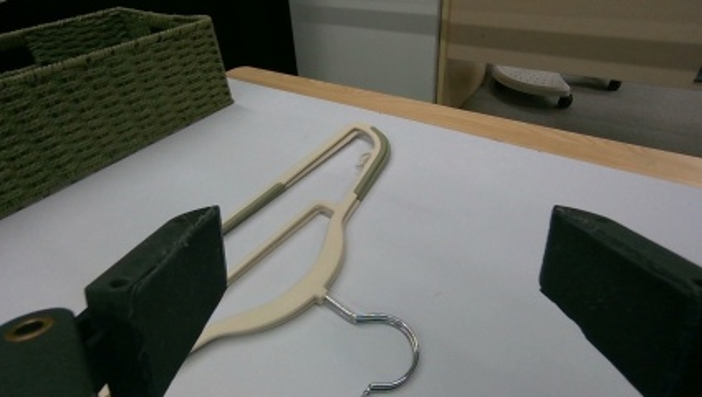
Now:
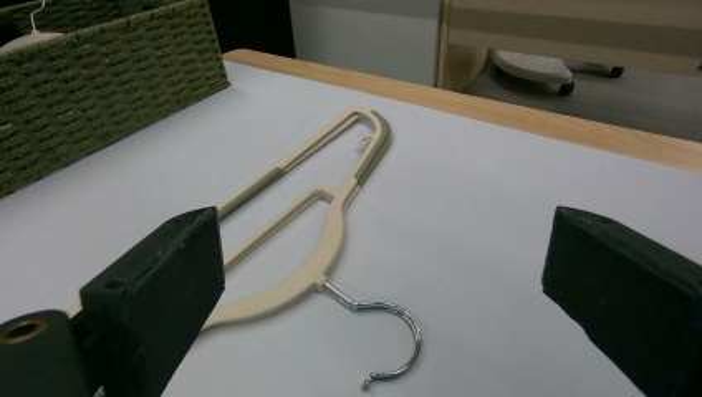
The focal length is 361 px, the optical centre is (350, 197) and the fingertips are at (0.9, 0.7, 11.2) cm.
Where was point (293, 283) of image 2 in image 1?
[294, 296]
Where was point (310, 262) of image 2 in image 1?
[311, 275]
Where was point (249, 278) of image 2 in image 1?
[251, 292]
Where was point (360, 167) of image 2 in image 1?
[359, 182]
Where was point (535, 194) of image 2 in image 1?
[530, 207]
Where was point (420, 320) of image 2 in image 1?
[418, 331]
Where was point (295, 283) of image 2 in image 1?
[296, 296]
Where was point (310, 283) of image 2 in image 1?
[310, 296]
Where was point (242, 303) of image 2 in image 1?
[244, 316]
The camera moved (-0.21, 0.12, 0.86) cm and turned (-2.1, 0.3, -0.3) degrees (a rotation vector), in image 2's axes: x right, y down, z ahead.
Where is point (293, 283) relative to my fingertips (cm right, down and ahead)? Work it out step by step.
In image 1: (294, 296)
Lens distortion: small
With the camera's turn undone = (294, 296) rotated by (2.1, -0.3, 0.3) degrees = (292, 282)
Disparity in x = 292 − 293 = -1 px, too small to triangulate
Depth by eye ≈ 24.7 cm
Right of the camera = (x − centre x) × depth ÷ focal length = (293 − 350) × 24.7 ÷ 361 = -3.9 cm
Down from the camera = (y − centre y) × depth ÷ focal length = (283 − 197) × 24.7 ÷ 361 = 5.9 cm
From the fingertips = (right, down, depth) − fingertips = (-3.9, 5.9, 24.7) − (0.9, 0.7, 11.2) = (-4.8, 5.2, 13.5) cm
Between the fingers? no
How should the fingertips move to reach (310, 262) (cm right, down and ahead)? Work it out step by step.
In image 1: (311, 275)
Lens distortion: small
With the camera's turn undone = (311, 275) rotated by (2.1, -0.3, 0.3) degrees = (309, 261)
Disparity in x = 309 − 310 = -1 px, too small to triangulate
Depth by eye ≈ 26.0 cm
Right of the camera = (x − centre x) × depth ÷ focal length = (310 − 350) × 26.0 ÷ 361 = -2.9 cm
Down from the camera = (y − centre y) × depth ÷ focal length = (262 − 197) × 26.0 ÷ 361 = 4.7 cm
From the fingertips = (right, down, depth) − fingertips = (-2.9, 4.7, 26.0) − (0.9, 0.7, 11.2) = (-3.8, 4.0, 14.8) cm
Between the fingers? no
